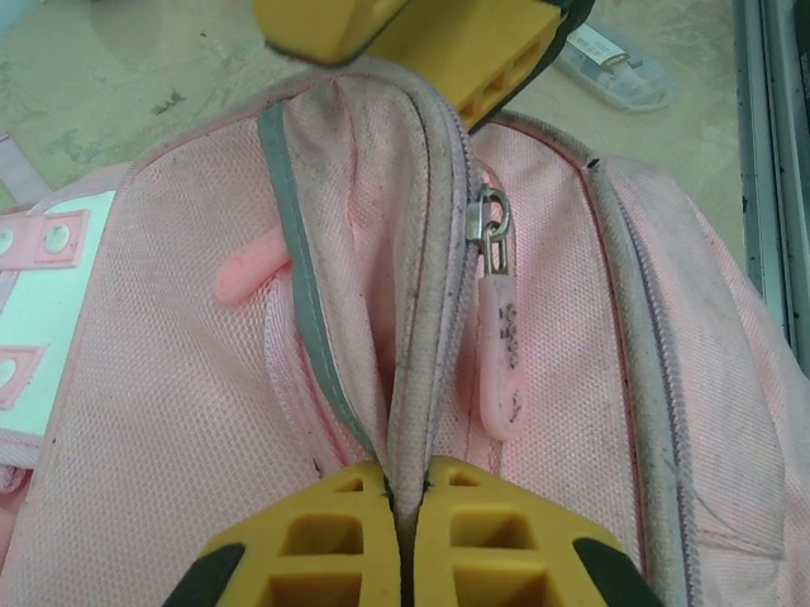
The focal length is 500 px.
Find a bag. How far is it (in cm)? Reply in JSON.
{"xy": [294, 319], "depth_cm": 11.5}
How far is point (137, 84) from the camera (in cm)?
43.9
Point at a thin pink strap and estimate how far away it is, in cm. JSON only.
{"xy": [27, 186], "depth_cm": 38.5}
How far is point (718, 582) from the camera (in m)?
0.103
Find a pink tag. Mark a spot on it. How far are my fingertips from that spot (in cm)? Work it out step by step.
Where the fingertips would meet: pixel (404, 480), depth ≈ 9.4 cm
Pink tag: pixel (499, 367), depth ≈ 9.7 cm
Ahead = object depth - fingertip depth = 9.7 - 9.4 = 0.3 cm
Right of the fingertips ≈ 1.9 cm
Down from the fingertips ≈ -2.1 cm
Total distance = sqrt(ahead^2 + right^2 + down^2) = sqrt(0.3^2 + 1.9^2 + (-2.1)^2) = 2.8 cm
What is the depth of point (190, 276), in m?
0.138
